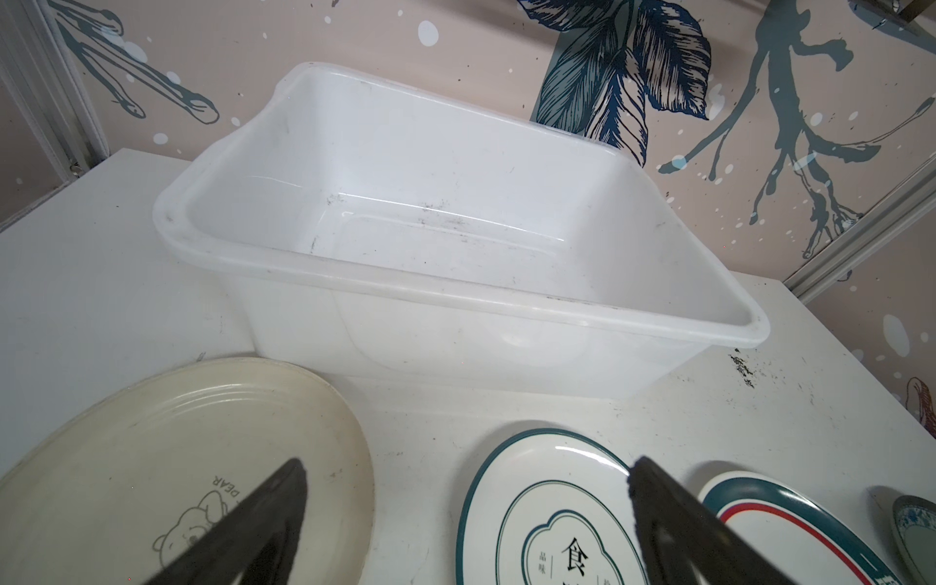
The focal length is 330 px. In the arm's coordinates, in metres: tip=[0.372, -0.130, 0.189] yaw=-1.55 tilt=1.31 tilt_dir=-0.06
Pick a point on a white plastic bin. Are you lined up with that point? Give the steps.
White plastic bin: at (424, 238)
Spot straight below the gripper: below the picture
Error right in the picture: about -0.006 m
Error up in the picture: about 0.334 m
Picture right, in the arm's axes = (cos(yaw), sin(yaw)) = (cos(-1.55), sin(-1.55)) = (0.021, -1.000)
Picture up, in the arm's axes = (-sin(yaw), cos(yaw)) = (1.000, 0.021)
Move = error right * picture right + error up * picture up = -0.006 * (0.021, -1.000) + 0.334 * (1.000, 0.021) = (0.334, 0.013) m
Goal = tip + move = (0.372, -0.130) + (0.334, 0.013) = (0.706, -0.117) m
Length of the move = sqrt(0.334^2 + 0.013^2) = 0.334 m
Lined up (within 0.02 m)? 0.334 >= 0.02, so no
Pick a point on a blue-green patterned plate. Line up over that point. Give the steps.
Blue-green patterned plate: at (788, 529)
Spot straight below the gripper: below the picture
Error right in the picture: about 0.364 m
Error up in the picture: about 0.043 m
Picture right, in the arm's axes = (cos(yaw), sin(yaw)) = (cos(-1.55), sin(-1.55)) = (0.021, -1.000)
Picture up, in the arm's axes = (-sin(yaw), cos(yaw)) = (1.000, 0.021)
Move = error right * picture right + error up * picture up = 0.364 * (0.021, -1.000) + 0.043 * (1.000, 0.021) = (0.051, -0.363) m
Goal = tip + move = (0.372, -0.130) + (0.051, -0.363) = (0.423, -0.493) m
Length of the move = sqrt(0.051^2 + (-0.363)^2) = 0.367 m
Lined up before the move (within 0.02 m)? 0.367 >= 0.02, so no
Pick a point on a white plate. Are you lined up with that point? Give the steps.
White plate: at (125, 486)
Spot straight below the gripper: below the picture
Error right in the picture: about -0.166 m
Error up in the picture: about 0.038 m
Picture right, in the arm's axes = (cos(yaw), sin(yaw)) = (cos(-1.55), sin(-1.55)) = (0.021, -1.000)
Picture up, in the arm's axes = (-sin(yaw), cos(yaw)) = (1.000, 0.021)
Move = error right * picture right + error up * picture up = -0.166 * (0.021, -1.000) + 0.038 * (1.000, 0.021) = (0.035, 0.167) m
Goal = tip + move = (0.372, -0.130) + (0.035, 0.167) = (0.407, 0.037) m
Length of the move = sqrt(0.035^2 + 0.167^2) = 0.171 m
Lined up (within 0.02 m)? 0.171 >= 0.02, so no
